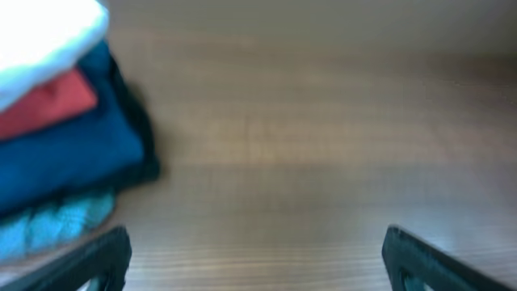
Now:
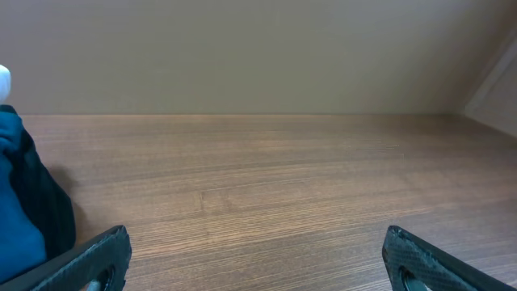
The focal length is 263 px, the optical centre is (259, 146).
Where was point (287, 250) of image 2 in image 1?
[310, 175]
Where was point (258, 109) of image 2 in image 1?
[306, 38]
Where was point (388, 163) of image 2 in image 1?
[424, 111]
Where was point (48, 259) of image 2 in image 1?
[145, 157]
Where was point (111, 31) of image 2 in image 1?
out of view
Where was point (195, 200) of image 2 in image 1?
[241, 125]
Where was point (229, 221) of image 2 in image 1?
[267, 146]
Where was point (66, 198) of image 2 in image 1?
[146, 112]
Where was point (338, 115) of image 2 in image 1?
[389, 51]
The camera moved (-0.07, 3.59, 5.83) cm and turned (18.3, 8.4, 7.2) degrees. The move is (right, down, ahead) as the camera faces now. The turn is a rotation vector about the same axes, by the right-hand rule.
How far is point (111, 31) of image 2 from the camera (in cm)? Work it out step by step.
Match in image 1: out of view, so can't triangulate
Estimated depth: about 47.7 cm
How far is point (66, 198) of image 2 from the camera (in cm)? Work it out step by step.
Match in image 1: (146, 112)
Lens distortion: small
Without the rotation = (146, 112) rotated by (-18.3, -8.4, -7.2) degrees = (96, 216)
Parallax in x = 96 - 66 = 30 px
Pixels from centre = 96 - 259 = -163 px
Depth = (focal length * move right - pixels from centre * move ahead) / parallax = (263 * (-0.07) - (-163) * 5.83) / 30 = (-18.41 - (-950.29)) / 30 = 931.88 / 30 = 31.1 cm
